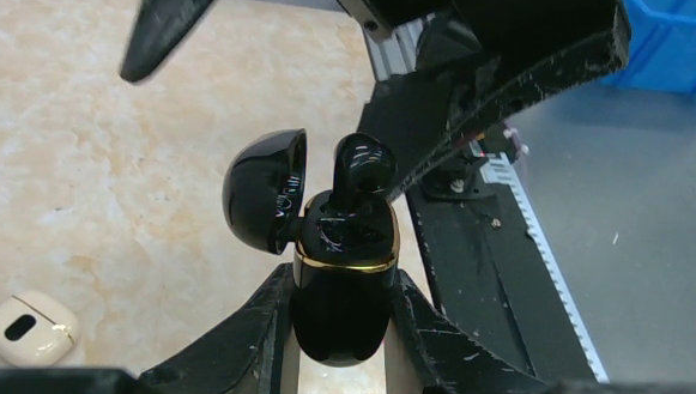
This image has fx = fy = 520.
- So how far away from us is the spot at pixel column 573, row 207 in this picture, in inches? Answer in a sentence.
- The distance between the lens and the spot at pixel column 573, row 207 is 21.5 inches.
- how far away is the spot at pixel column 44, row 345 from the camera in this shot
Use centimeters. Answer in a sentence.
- The camera sees the spot at pixel column 44, row 345 at a depth of 31.7 centimeters.
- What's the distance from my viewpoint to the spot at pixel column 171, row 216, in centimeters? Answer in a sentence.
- In camera coordinates, the spot at pixel column 171, row 216 has a depth of 43.1 centimeters.
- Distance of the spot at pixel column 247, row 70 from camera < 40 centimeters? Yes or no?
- no
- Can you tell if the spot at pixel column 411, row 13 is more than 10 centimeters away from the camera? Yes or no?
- yes
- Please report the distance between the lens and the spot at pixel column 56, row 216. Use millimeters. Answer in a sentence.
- Looking through the camera, the spot at pixel column 56, row 216 is about 406 millimeters away.
